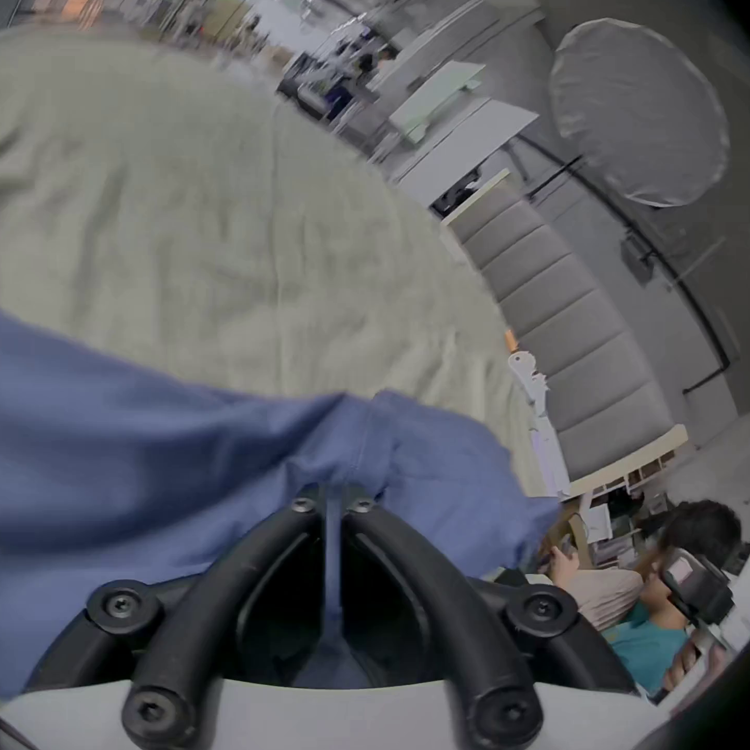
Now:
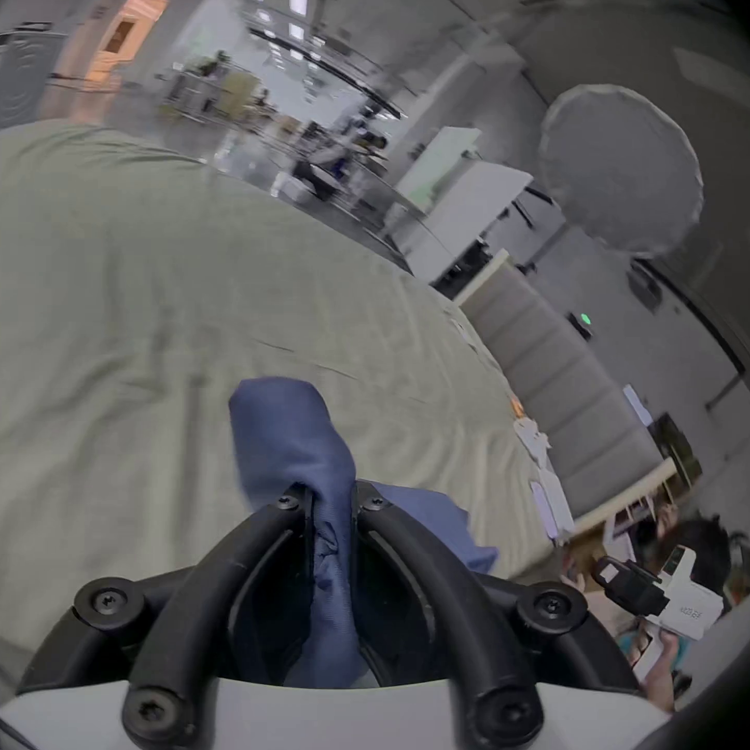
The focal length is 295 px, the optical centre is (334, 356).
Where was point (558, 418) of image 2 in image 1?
[556, 361]
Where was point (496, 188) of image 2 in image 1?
[497, 123]
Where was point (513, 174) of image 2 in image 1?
[516, 111]
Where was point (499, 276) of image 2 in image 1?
[497, 193]
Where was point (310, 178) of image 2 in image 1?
[299, 99]
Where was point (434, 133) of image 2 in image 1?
[436, 68]
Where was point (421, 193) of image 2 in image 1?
[415, 124]
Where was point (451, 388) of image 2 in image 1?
[437, 291]
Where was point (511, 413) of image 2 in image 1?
[505, 346]
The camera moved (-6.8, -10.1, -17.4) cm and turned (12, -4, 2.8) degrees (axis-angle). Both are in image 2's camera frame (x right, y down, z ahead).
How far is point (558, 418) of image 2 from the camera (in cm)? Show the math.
In image 1: (556, 361)
Lens distortion: too large to triangulate
Depth by eye ≈ 83.1 cm
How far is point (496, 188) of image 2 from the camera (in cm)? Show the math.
In image 1: (497, 123)
Lens distortion: too large to triangulate
Depth by eye ≈ 255.2 cm
